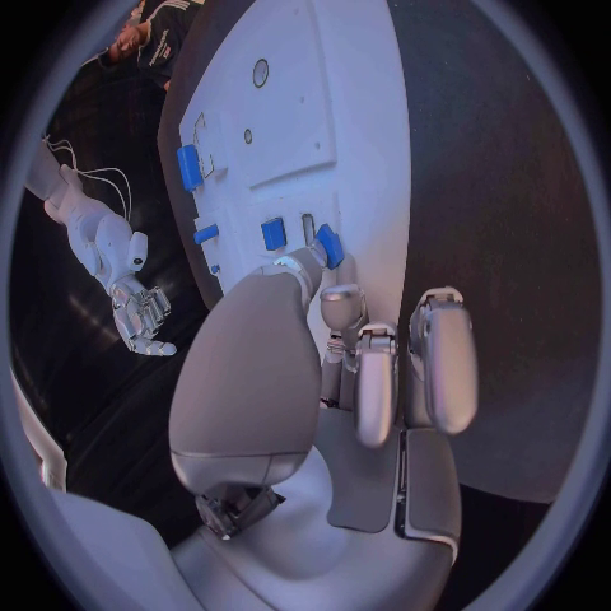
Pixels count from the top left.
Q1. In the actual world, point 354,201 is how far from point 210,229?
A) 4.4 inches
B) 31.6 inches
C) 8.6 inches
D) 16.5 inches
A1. C)

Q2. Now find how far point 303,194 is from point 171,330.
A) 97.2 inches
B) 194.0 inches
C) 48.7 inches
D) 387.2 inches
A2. C)

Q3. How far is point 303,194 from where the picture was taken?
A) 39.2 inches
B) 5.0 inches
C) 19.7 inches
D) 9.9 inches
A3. B)

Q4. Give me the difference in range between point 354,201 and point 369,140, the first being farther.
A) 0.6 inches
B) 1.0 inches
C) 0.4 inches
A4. B)

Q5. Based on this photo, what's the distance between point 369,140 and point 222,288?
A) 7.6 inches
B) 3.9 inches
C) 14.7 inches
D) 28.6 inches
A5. C)

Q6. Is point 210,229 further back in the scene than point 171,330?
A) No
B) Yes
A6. A)

